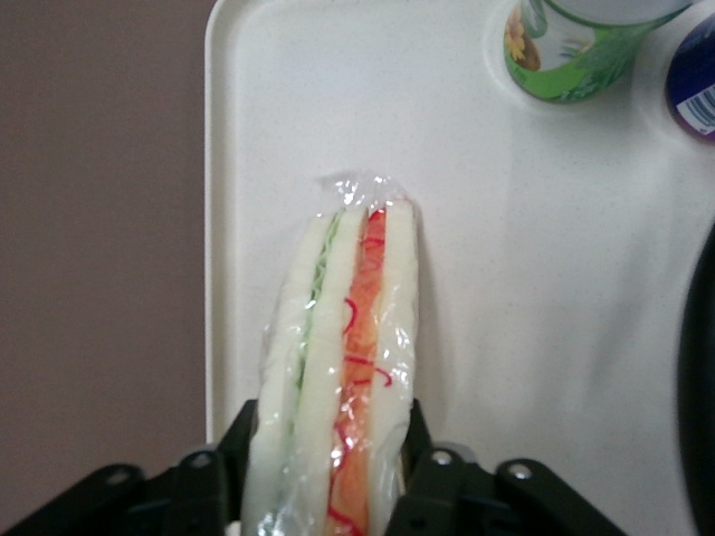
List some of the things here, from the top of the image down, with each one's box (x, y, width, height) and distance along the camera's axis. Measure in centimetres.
1. white tray: [206, 0, 509, 536]; 18.1 cm
2. green white cup: [504, 0, 189, 102]; 14.0 cm

